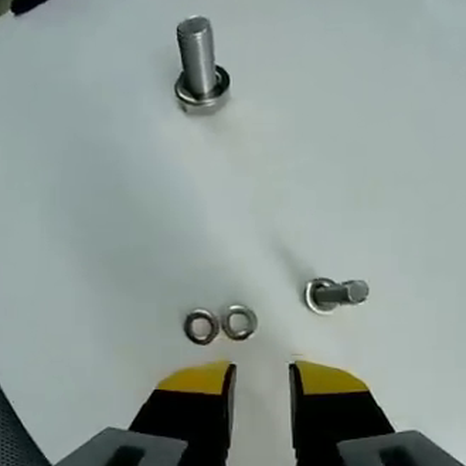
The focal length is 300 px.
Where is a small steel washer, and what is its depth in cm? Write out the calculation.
Location: (200, 315)
Edges: (188, 314), (213, 339)
Size in the image = √((213 − 188)² + (339 − 314)²) = 35 px
Real size ≈ 1.9 cm
Distance from the camera = focal length × real size / size in the image = 300 × 1.9 / 35 = 16.3 cm
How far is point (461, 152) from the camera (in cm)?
19.1
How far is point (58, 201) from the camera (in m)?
0.169
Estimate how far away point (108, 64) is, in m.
0.198
